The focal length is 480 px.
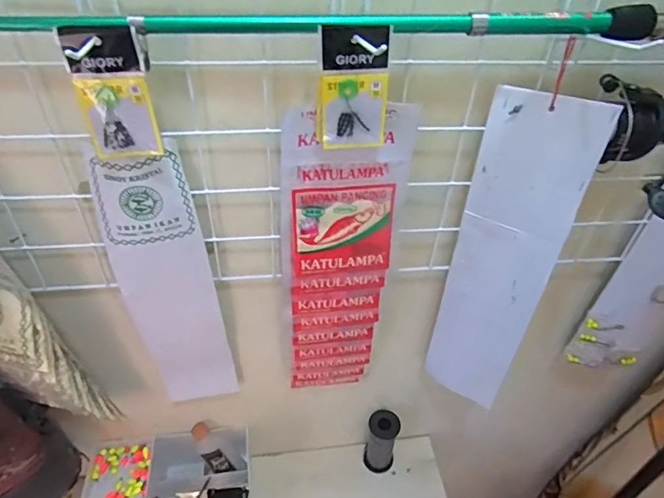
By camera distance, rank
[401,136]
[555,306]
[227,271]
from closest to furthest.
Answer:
1. [401,136]
2. [227,271]
3. [555,306]

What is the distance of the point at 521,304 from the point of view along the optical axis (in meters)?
0.52

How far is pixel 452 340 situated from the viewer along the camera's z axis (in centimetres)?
59.2

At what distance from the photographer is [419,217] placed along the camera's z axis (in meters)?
0.49

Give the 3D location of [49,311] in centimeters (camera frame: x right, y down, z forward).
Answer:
(-31.8, 7.0, 54.0)

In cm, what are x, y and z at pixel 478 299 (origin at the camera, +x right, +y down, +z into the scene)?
(16.6, 5.7, 54.1)

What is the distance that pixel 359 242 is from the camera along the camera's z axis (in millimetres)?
479

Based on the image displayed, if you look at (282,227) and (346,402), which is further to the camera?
(346,402)

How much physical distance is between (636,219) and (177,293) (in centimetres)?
50.7

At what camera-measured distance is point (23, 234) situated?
46.3cm

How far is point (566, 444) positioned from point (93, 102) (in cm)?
101.6

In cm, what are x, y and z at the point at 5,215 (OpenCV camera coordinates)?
(-30.1, -3.1, 44.2)

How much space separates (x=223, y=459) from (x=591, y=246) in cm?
59.9

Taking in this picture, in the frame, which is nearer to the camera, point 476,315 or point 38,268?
point 38,268

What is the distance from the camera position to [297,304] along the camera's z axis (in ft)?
1.72

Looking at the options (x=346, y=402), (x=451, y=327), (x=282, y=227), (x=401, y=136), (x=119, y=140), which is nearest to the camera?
(x=119, y=140)

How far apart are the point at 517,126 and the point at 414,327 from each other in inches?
12.84

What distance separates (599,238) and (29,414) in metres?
0.72

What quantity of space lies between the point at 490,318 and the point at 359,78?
1.040 feet

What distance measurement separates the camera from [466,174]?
46.8cm

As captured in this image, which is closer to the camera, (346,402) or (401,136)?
(401,136)

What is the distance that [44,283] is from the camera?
0.49 metres

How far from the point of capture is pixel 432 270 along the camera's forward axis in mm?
557
